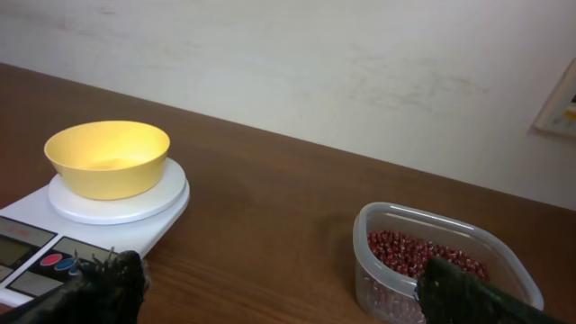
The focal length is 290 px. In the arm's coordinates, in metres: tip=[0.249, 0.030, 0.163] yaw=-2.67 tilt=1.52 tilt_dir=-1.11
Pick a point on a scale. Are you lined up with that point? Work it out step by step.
Scale: at (57, 223)
Where the gripper would land, going straight down: below the picture
Gap right in the picture: about -0.206 m
Gap up in the picture: about 0.157 m
Picture right, in the arm's axes = (cos(yaw), sin(yaw)) = (cos(-2.67), sin(-2.67)) = (-0.891, -0.454)
Picture up, in the arm's axes = (-sin(yaw), cos(yaw)) = (0.454, -0.891)
Move = gap right * picture right + gap up * picture up = -0.206 * (-0.891, -0.454) + 0.157 * (0.454, -0.891) = (0.255, -0.046) m
New position = tip + move = (0.249, 0.030) + (0.255, -0.046) = (0.504, -0.016) m
Distance to move = sqrt(0.255^2 + (-0.046)^2) = 0.259 m
Lined up (within 0.02 m)? 0.259 >= 0.02, so no
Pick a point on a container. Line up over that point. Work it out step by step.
Container: at (384, 288)
Where the gripper would land, going straight down: below the picture
Gap right in the picture: about 0.105 m
Gap up in the picture: about 0.102 m
Picture right, in the arm's axes = (cos(yaw), sin(yaw)) = (cos(-2.67), sin(-2.67)) = (-0.891, -0.454)
Picture up, in the arm's axes = (-sin(yaw), cos(yaw)) = (0.454, -0.891)
Move = gap right * picture right + gap up * picture up = 0.105 * (-0.891, -0.454) + 0.102 * (0.454, -0.891) = (-0.047, -0.139) m
New position = tip + move = (0.249, 0.030) + (-0.047, -0.139) = (0.202, -0.109) m
Distance to move = sqrt((-0.047)^2 + (-0.139)^2) = 0.147 m
Lined up to begin with (within 0.02 m)? 0.147 >= 0.02, so no
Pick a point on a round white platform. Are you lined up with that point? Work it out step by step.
Round white platform: at (85, 211)
Where the gripper would land, going straight down: below the picture
Gap right in the picture: about -0.183 m
Gap up in the picture: about 0.166 m
Picture right, in the arm's axes = (cos(yaw), sin(yaw)) = (cos(-2.67), sin(-2.67)) = (-0.891, -0.454)
Picture up, in the arm's axes = (-sin(yaw), cos(yaw)) = (0.454, -0.891)
Move = gap right * picture right + gap up * picture up = -0.183 * (-0.891, -0.454) + 0.166 * (0.454, -0.891) = (0.238, -0.065) m
New position = tip + move = (0.249, 0.030) + (0.238, -0.065) = (0.487, -0.035) m
Distance to move = sqrt(0.238^2 + (-0.065)^2) = 0.247 m
Lined up (within 0.02 m)? 0.247 >= 0.02, so no
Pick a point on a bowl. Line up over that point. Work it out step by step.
Bowl: at (104, 154)
Where the gripper would land, going straight down: below the picture
Gap right in the picture: about -0.212 m
Gap up in the picture: about 0.258 m
Picture right, in the arm's axes = (cos(yaw), sin(yaw)) = (cos(-2.67), sin(-2.67)) = (-0.891, -0.454)
Picture up, in the arm's axes = (-sin(yaw), cos(yaw)) = (0.454, -0.891)
Move = gap right * picture right + gap up * picture up = -0.212 * (-0.891, -0.454) + 0.258 * (0.454, -0.891) = (0.306, -0.134) m
New position = tip + move = (0.249, 0.030) + (0.306, -0.134) = (0.555, -0.104) m
Distance to move = sqrt(0.306^2 + (-0.134)^2) = 0.334 m
Lined up to begin with (within 0.02 m)? 0.334 >= 0.02, so no
